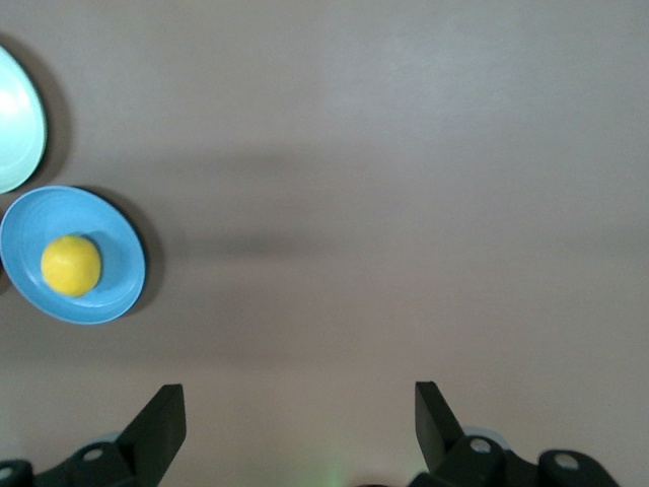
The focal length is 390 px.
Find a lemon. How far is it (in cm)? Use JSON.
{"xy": [71, 261], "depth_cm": 48.6}
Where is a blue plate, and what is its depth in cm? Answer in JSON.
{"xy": [48, 213], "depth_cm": 51.8}
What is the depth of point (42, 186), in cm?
51.7
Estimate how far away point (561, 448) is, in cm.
60.3
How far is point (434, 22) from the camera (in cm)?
43.2
